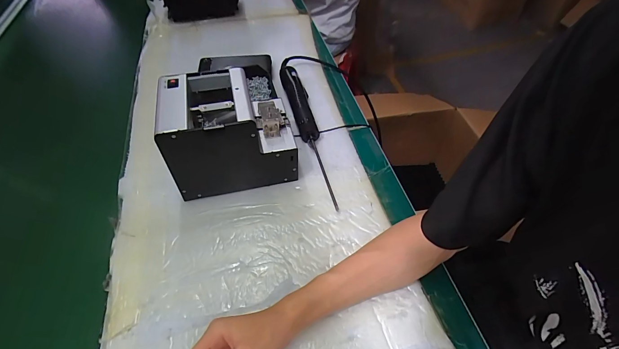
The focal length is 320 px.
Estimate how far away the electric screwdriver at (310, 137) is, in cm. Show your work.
Edges: (309, 57), (336, 211)
Real size parallel to the image plane ≈ 28.3 cm
Size in pixels = √((336 − 309)² + (211 − 57)²) = 156 px
Distance = focal length × real size / size in pixels = 320 × 28.3 / 156 = 58.1 cm
